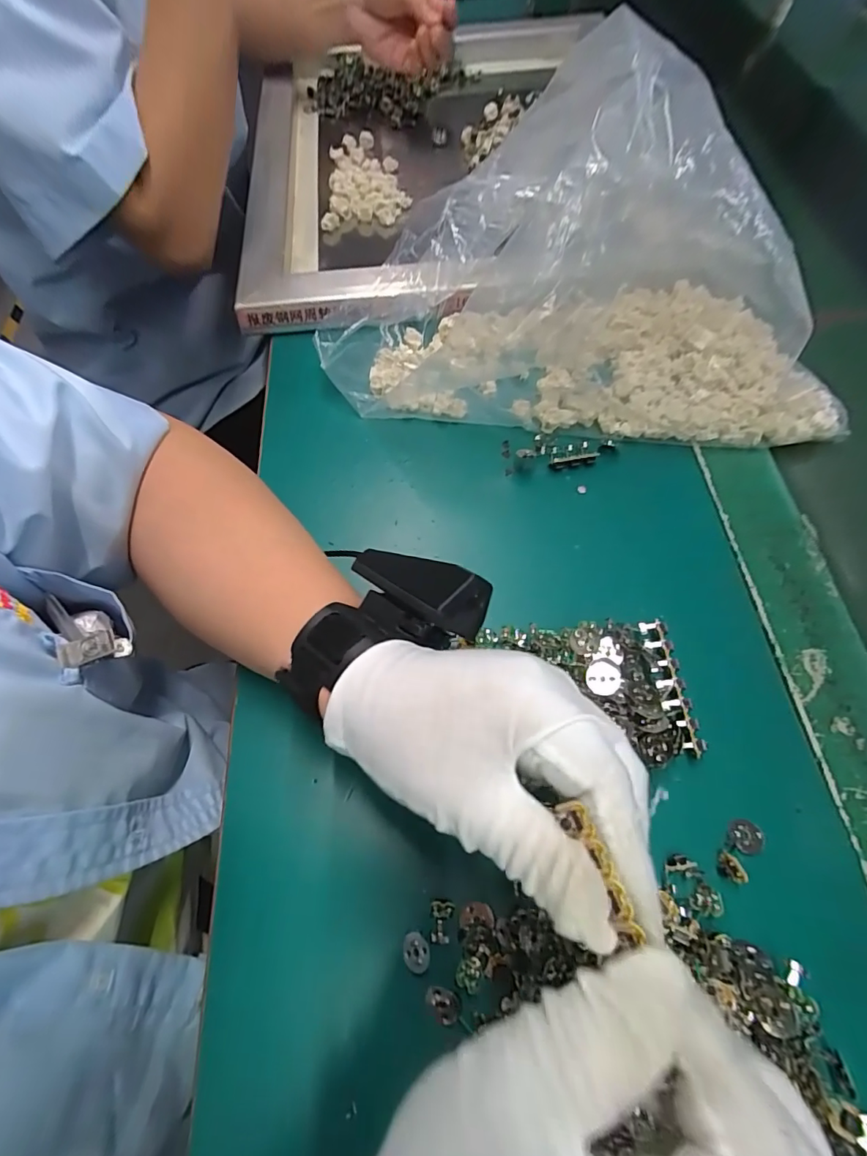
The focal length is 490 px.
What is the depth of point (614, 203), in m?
0.244
